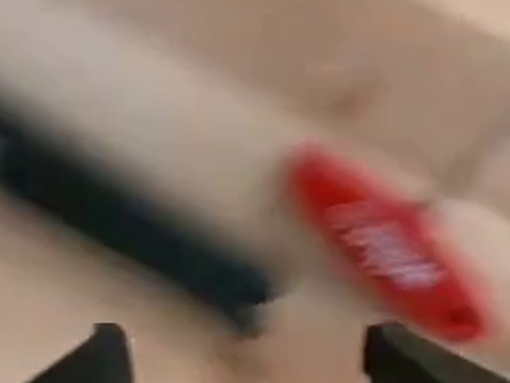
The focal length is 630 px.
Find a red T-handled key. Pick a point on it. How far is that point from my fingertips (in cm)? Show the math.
Where the fingertips would meet: pixel (252, 346), depth ≈ 10.9 cm
Red T-handled key: pixel (371, 225), depth ≈ 19.2 cm
Forward = object depth − fingertip depth = 19.2 − 10.9 = 8.3 cm
Right of the fingertips ≈ 4.5 cm
Down from the fingertips ≈ -2.3 cm
Straight-line distance = √(forward² + right² + down²) = √(8.3² + 4.5² + (-2.3)²) = 9.7 cm
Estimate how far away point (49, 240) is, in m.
0.209
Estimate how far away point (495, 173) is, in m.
0.186
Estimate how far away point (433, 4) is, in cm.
17.6
